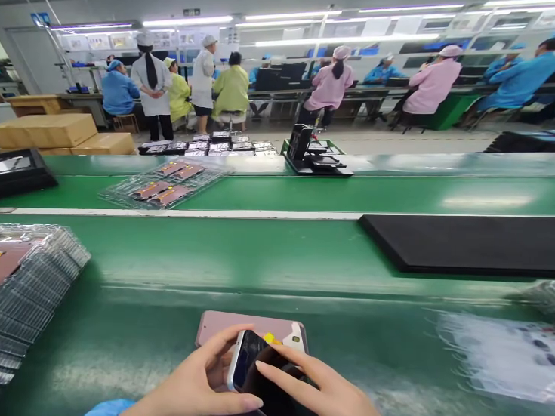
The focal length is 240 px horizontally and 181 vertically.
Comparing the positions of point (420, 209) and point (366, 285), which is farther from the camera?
point (420, 209)

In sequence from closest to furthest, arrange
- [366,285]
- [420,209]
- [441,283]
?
[366,285] < [441,283] < [420,209]

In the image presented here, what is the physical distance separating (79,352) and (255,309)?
0.299 meters

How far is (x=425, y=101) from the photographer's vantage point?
13.210 ft

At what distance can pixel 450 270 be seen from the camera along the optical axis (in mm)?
607

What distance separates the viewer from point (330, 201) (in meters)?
0.862

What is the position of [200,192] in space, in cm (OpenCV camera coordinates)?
(-25.3, -7.2, 77.0)

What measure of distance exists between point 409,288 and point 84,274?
65.4cm

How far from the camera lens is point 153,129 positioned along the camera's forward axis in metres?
3.187

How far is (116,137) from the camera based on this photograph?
1795 mm

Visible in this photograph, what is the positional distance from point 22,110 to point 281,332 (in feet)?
17.635

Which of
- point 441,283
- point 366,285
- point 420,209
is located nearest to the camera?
point 366,285

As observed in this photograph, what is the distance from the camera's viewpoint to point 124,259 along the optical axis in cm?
44.5

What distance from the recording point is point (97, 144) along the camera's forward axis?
1.666 metres

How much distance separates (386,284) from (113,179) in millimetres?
922

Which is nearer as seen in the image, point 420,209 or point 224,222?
point 224,222

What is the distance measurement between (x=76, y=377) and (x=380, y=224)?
0.732 meters

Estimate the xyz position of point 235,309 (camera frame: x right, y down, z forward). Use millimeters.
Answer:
(-69, 237, 397)

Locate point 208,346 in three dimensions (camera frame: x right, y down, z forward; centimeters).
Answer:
(-7.1, 20.3, 23.4)

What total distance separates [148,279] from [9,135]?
2.059 m

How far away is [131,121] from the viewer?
128.74 inches

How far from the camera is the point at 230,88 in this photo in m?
3.262
